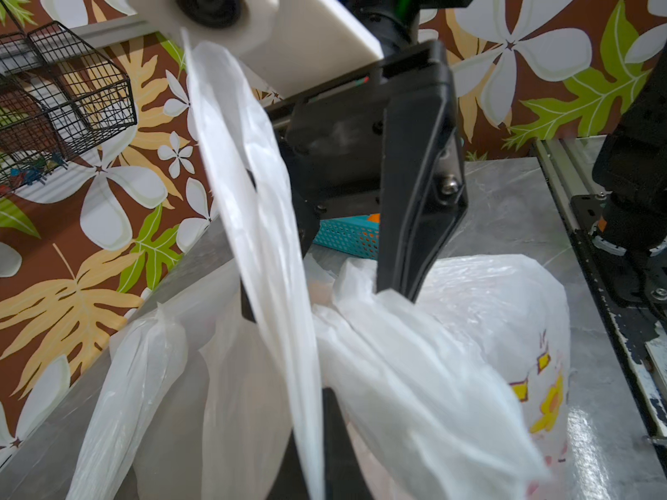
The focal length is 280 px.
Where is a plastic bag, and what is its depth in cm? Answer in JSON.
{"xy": [148, 363], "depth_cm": 24.6}
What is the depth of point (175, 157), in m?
0.649
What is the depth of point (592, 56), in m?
0.485
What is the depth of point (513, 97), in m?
0.561
